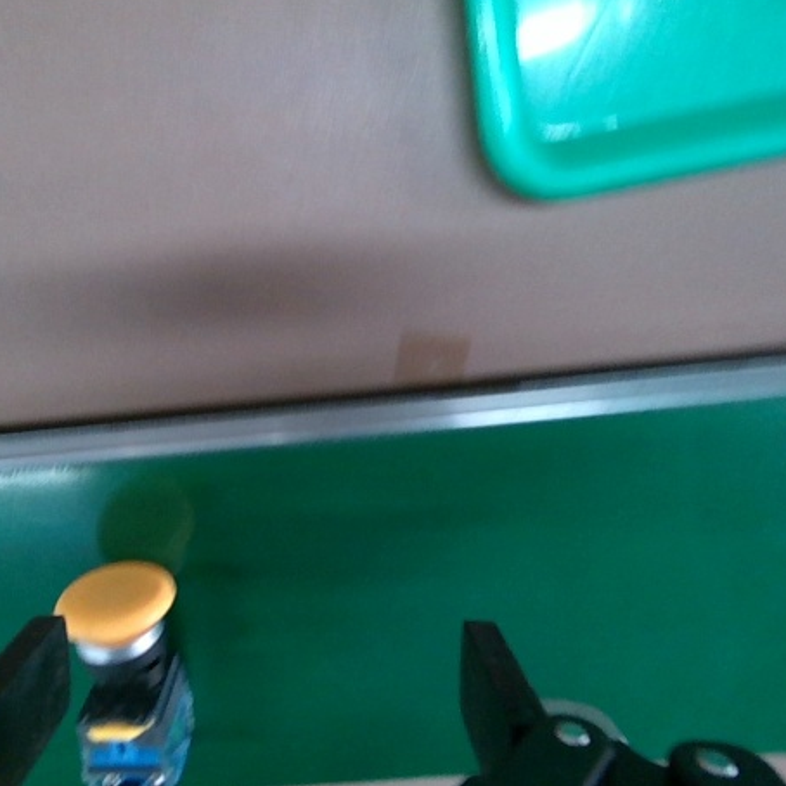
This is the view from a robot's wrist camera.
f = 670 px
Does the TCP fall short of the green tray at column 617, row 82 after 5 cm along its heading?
yes
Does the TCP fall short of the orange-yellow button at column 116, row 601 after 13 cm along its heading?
no
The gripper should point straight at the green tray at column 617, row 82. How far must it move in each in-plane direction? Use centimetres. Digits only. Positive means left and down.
(-12.2, -16.5)
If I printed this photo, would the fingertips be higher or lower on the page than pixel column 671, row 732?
higher
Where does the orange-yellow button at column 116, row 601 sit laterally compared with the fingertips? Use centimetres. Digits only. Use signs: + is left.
5.5
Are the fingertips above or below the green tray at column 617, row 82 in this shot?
below
